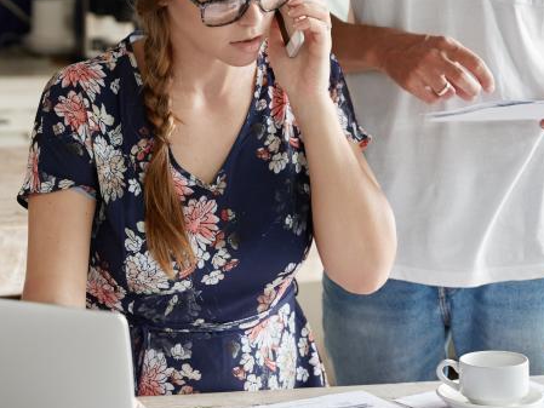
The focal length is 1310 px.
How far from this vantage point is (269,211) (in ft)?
5.87

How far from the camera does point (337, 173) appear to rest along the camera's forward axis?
1742 mm

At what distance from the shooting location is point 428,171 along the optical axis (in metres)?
2.00

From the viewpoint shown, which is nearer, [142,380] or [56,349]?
[56,349]

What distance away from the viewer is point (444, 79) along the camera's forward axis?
6.00 ft

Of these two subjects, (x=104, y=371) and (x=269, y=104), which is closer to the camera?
(x=104, y=371)

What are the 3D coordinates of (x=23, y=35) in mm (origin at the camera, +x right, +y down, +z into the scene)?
(-923, -626, 4836)

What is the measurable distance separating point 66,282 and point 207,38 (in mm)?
363

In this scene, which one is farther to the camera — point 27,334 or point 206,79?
point 206,79

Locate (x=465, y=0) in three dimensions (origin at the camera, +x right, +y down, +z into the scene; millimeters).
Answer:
(290, -304, 1957)

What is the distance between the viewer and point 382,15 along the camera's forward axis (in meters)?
2.01

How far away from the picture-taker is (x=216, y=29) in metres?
1.66

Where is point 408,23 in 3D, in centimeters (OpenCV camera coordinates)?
(21, -27, 199)

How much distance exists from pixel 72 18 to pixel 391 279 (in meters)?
2.91

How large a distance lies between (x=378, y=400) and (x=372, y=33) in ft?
1.95

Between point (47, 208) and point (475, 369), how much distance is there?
58cm

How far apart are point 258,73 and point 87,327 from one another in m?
0.80

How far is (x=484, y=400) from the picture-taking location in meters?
1.60

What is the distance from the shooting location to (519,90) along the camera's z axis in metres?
1.99

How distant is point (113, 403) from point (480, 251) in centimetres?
94

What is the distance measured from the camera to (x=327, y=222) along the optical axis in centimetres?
177
